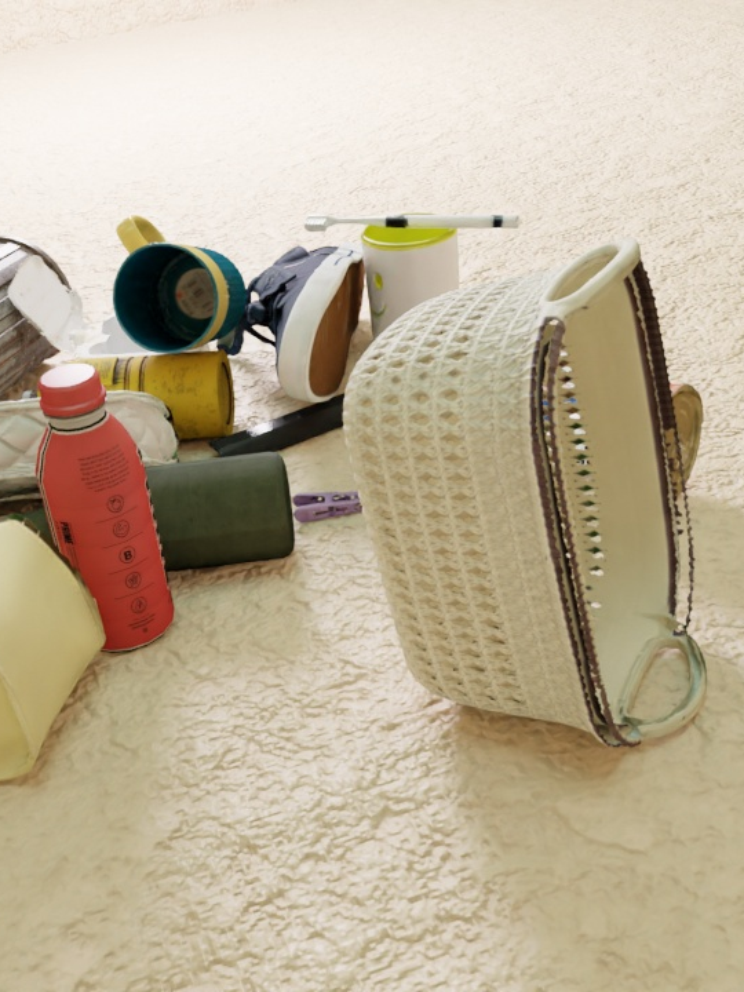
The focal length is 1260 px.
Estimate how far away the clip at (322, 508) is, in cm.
88.9
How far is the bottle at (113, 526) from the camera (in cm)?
75.5
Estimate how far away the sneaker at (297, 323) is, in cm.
106.4
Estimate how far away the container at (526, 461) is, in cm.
66.3
